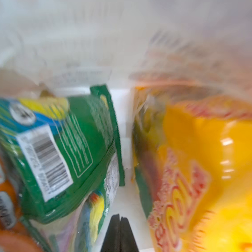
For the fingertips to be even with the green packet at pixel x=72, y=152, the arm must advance 1.7 cm.
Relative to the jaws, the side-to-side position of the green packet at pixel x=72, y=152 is 2.6 cm left.
